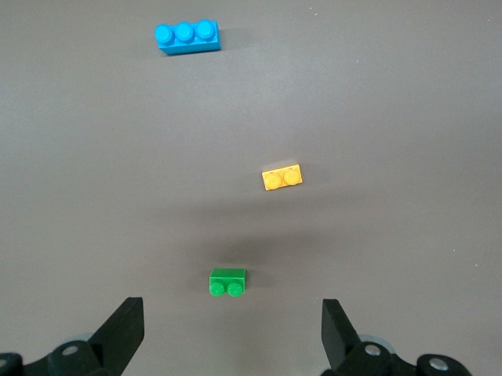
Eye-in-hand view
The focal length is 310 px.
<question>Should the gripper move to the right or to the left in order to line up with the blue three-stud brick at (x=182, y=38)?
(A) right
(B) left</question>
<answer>(B)</answer>
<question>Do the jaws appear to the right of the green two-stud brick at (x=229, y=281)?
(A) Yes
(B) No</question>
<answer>(A)</answer>
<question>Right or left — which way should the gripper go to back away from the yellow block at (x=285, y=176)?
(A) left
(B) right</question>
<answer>(A)</answer>
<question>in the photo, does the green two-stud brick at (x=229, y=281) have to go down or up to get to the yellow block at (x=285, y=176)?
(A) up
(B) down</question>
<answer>(A)</answer>
